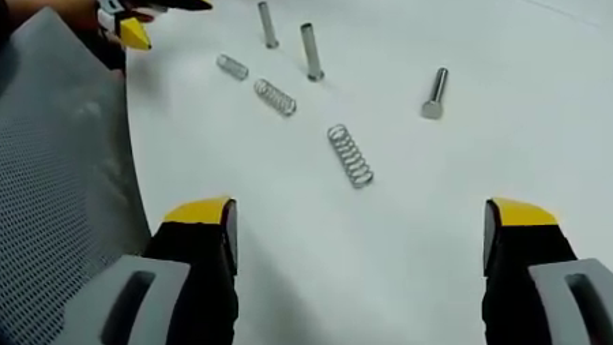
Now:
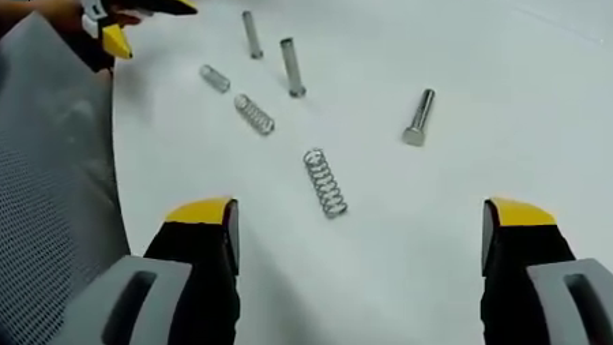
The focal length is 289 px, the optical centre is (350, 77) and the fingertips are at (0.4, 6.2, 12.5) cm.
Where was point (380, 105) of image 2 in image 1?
[397, 84]
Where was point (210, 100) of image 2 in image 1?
[228, 87]
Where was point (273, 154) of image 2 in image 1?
[295, 134]
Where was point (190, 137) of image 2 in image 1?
[210, 123]
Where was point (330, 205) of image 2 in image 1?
[356, 175]
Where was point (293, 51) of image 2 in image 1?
[312, 36]
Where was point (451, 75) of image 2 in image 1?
[461, 57]
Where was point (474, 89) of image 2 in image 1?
[483, 68]
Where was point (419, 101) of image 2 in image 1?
[434, 79]
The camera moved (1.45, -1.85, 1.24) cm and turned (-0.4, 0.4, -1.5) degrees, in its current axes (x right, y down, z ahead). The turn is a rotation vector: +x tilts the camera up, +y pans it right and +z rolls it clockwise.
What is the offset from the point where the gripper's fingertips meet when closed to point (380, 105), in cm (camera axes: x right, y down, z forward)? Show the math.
Match in image 1: (397, 84)
Lens distortion: small
With the camera's turn undone = (397, 84) rotated by (0.4, -0.4, 1.5) degrees = (395, 83)
Parallax in y = 83 − 105 = -22 px
Pixels from centre = 83 − 77 = 6 px
Depth = (focal length × move down − pixels from centre × move ahead) / parallax = (289 × (-1.85) − 6 × 1.24) / (-22) = (-534.65 − 7.44) / (-22) = -542.09 / (-22) = 24.6 cm
Right of the camera = (x − centre x) × depth / focal length = (380 − 350) × 24.6 / 289 = 2.6 cm
Down from the camera = (y − centre y) × depth / focal length = (105 − 77) × 24.6 / 289 = 2.4 cm
From the fingertips = (right, down, depth) − fingertips = (2.6, 2.4, 24.6) − (0.4, 6.2, 12.5) = (2.2, -3.8, 12.1) cm
Between the fingers? no
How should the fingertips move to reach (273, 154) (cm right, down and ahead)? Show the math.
Match in image 1: (295, 134)
Lens distortion: too large to triangulate
Estimated depth ≈ 21.7 cm
Right of the camera ≈ -6.1 cm
Down from the camera ≈ 6.1 cm
From the fingertips = (right, down, depth) − fingertips = (-6.1, 6.1, 21.7) − (0.4, 6.2, 12.5) = (-6.5, -0.1, 9.2) cm
Between the fingers? no
